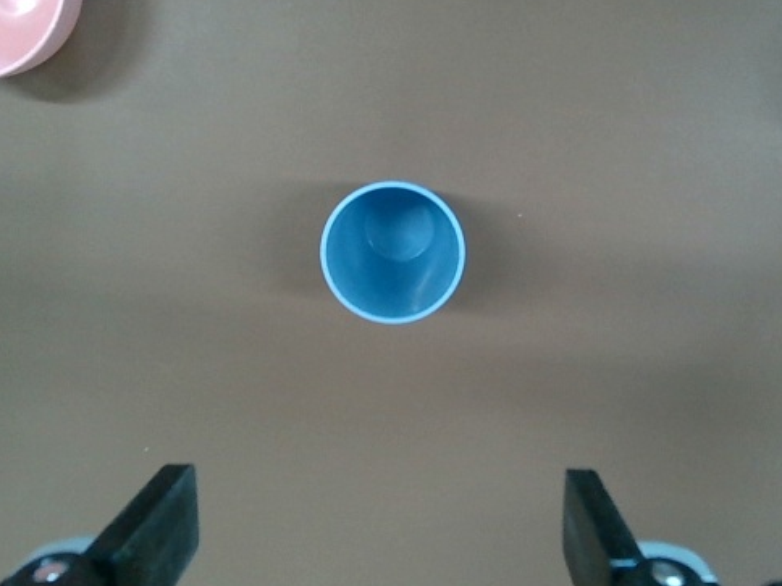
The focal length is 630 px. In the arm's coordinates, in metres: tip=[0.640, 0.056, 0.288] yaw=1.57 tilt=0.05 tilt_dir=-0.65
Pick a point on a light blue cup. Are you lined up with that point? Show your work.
Light blue cup: pixel (393, 249)
Spot straight below the gripper: (415, 306)
Offset right in the image ≈ -0.018 m
Offset up in the image ≈ 0.021 m
Image right, in the arm's axes = (cos(yaw), sin(yaw)) = (cos(1.57), sin(1.57)) = (0.001, 1.000)
Image up, in the arm's axes = (-sin(yaw), cos(yaw)) = (-1.000, 0.001)
Move = offset right × image right + offset up × image up = -0.018 × (0.001, 1.000) + 0.021 × (-1.000, 0.001) = (-0.021, -0.018) m
Goal = tip + move = (0.640, 0.056) + (-0.021, -0.018) = (0.619, 0.038) m
Distance to move = √((-0.021)² + (-0.018)²) = 0.028 m
Lined up (within 0.02 m)? 0.028 ≥ 0.02, so no
